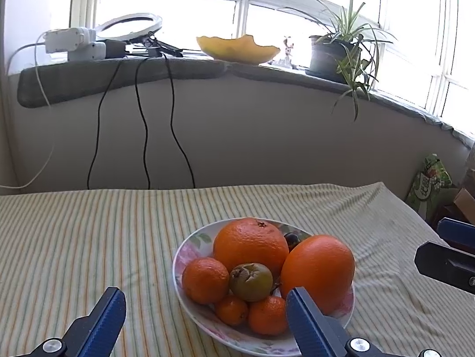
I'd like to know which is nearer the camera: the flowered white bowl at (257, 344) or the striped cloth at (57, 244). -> the flowered white bowl
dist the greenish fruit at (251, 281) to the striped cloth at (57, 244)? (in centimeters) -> ~23.3 cm
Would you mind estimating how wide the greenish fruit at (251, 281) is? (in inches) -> ~1.4 in
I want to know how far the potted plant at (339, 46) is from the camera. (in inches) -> ~17.7 in
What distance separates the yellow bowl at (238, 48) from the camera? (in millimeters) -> ~456 mm
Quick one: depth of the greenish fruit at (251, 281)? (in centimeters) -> ~20.1 cm
